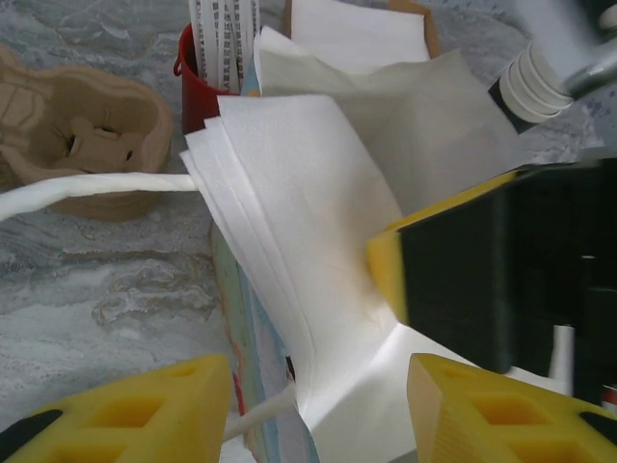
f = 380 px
z offset pixel (427, 248) from pixel (576, 419) (centimetres):
6.5
z offset pixel (105, 313) from pixel (565, 40) (centimetres):
23.7
measured depth of pixel (29, 251) (centimetres):
33.8
pixel (106, 332) distance from lens (centimetres):
33.6
Distance (pixel (519, 122), pixel (565, 40)) (centimetres):
43.2
viewer distance to pixel (519, 122) (centimetres):
48.0
